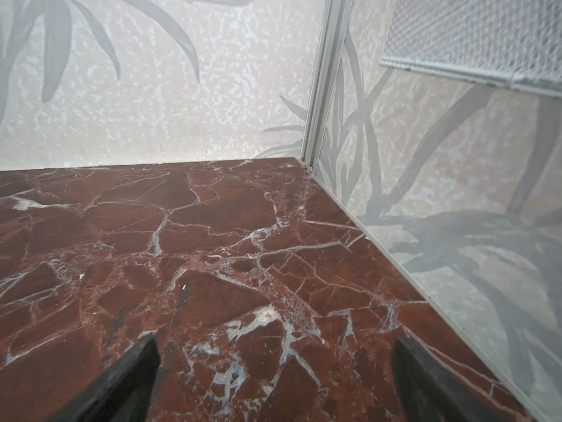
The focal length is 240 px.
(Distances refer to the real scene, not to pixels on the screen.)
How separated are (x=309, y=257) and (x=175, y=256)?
0.513ft

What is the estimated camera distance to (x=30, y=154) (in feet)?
1.249

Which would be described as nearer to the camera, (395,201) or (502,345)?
(502,345)

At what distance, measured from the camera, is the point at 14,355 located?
0.170 m

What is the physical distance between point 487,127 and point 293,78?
337 millimetres

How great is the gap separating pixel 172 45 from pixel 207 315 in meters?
0.396

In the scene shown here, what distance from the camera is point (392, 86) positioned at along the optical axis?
357 millimetres

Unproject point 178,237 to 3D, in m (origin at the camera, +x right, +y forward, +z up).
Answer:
(-0.127, 0.288, -0.031)

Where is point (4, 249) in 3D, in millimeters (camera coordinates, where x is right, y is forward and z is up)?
(-296, 241, -38)

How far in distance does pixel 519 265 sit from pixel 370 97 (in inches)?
11.27

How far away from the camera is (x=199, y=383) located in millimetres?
174

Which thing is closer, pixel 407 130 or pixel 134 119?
pixel 407 130

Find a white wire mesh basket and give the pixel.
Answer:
(490, 39)

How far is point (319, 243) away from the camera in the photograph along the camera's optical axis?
31.3cm

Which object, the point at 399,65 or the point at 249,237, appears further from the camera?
the point at 249,237

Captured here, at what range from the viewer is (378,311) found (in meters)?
0.246

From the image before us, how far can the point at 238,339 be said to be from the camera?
0.665 ft

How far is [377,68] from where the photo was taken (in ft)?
1.243
